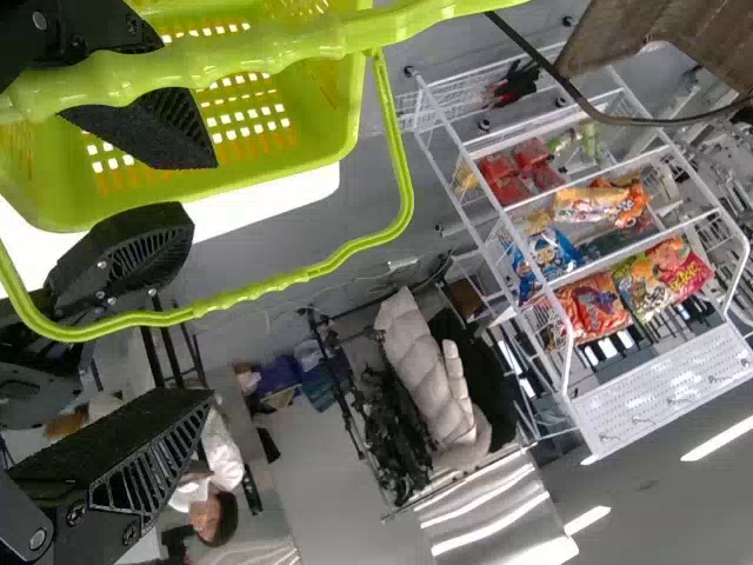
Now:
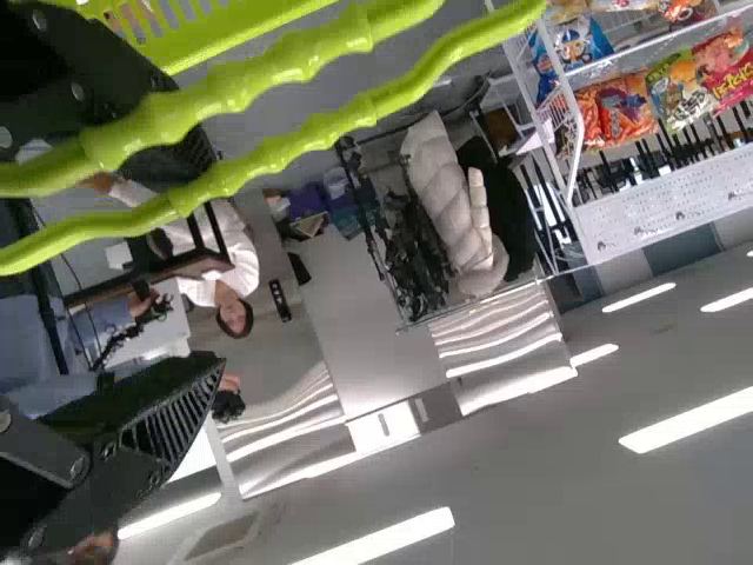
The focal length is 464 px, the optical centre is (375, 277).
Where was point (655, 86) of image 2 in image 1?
[621, 283]
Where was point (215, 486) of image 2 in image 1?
out of view
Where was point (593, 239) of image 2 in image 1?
[593, 431]
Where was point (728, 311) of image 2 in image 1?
[709, 461]
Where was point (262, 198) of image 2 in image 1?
[233, 375]
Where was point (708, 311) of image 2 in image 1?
[689, 460]
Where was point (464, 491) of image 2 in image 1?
out of view
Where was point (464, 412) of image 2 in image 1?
out of view
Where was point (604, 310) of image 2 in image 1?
[582, 463]
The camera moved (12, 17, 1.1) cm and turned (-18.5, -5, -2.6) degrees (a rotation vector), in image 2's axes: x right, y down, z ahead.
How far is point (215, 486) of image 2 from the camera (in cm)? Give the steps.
In image 1: out of view, so can't triangulate
Estimated depth ~ 506.4 cm
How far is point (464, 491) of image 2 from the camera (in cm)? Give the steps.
In image 1: out of view, so can't triangulate
Estimated depth ~ 312.2 cm
